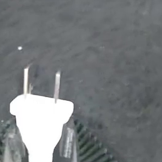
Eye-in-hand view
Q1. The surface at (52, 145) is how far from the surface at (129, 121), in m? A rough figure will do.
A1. 0.04 metres

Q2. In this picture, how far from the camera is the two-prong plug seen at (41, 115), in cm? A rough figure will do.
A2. 11 centimetres

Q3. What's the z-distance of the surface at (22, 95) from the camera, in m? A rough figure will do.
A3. 0.12 metres

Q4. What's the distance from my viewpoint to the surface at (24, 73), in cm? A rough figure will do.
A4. 11 centimetres

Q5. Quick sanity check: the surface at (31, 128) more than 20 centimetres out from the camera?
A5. No

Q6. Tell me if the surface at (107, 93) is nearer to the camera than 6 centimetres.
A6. No

